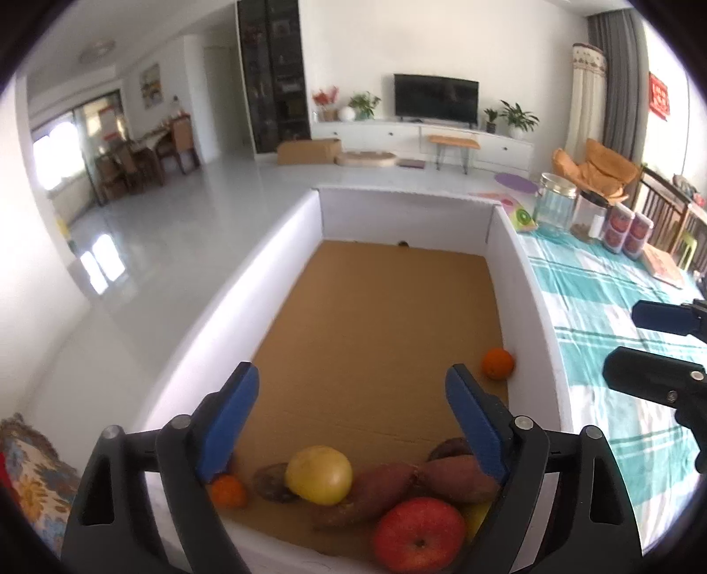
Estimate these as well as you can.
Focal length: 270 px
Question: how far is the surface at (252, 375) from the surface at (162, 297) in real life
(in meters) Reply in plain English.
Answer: Straight-line distance, the surface at (162, 297) to the surface at (252, 375): 1.61 metres.

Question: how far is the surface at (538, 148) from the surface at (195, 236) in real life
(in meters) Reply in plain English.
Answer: Straight-line distance, the surface at (195, 236) to the surface at (538, 148): 3.31 metres.

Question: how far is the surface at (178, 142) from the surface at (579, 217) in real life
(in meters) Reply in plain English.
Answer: Straight-line distance, the surface at (579, 217) to the surface at (178, 142): 4.18 metres.

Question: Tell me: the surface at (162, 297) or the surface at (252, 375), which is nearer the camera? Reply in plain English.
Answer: In this photo, of the surface at (162, 297) and the surface at (252, 375), the one closer to the camera is the surface at (252, 375).

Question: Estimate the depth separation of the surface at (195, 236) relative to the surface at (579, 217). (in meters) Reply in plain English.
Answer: Seen from the camera, the surface at (195, 236) lies further off than the surface at (579, 217) by about 1.32 metres.

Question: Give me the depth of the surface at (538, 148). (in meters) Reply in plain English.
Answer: The surface at (538, 148) is at a depth of 2.04 metres.

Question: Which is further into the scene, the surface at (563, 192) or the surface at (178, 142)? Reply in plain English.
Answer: In terms of distance to the camera, between the surface at (563, 192) and the surface at (178, 142) the larger belongs to the surface at (178, 142).

